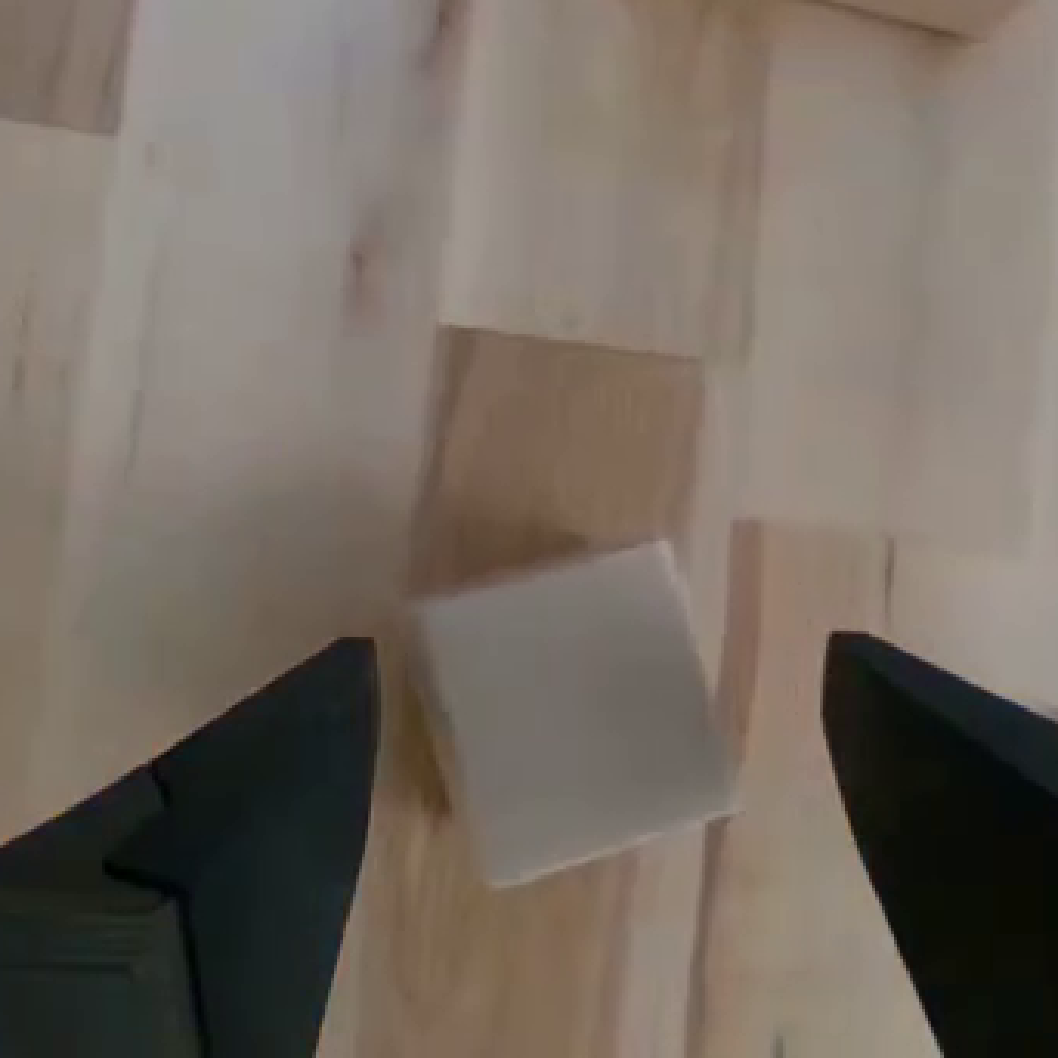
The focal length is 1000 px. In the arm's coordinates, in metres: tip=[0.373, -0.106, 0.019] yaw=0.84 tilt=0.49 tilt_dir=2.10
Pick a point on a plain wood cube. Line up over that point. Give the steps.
Plain wood cube: at (570, 700)
Where the gripper would land: (610, 673)
Offset right in the picture: about -0.004 m
Offset up in the picture: about -0.003 m
Picture right, in the arm's axes = (cos(yaw), sin(yaw)) = (cos(0.84), sin(0.84)) = (0.667, 0.745)
Picture up, in the arm's axes = (-sin(yaw), cos(yaw)) = (-0.745, 0.667)
Move = offset right * picture right + offset up * picture up = -0.004 * (0.667, 0.745) + (-0.003) * (-0.745, 0.667) = (0.000, -0.005) m
Target = tip + move = (0.373, -0.106) + (0.000, -0.005) = (0.373, -0.111) m
Length of the move = sqrt(0.000^2 + (-0.005)^2) = 0.005 m
Lined up to begin with (within 0.02 m)? 0.005 < 0.02, so yes
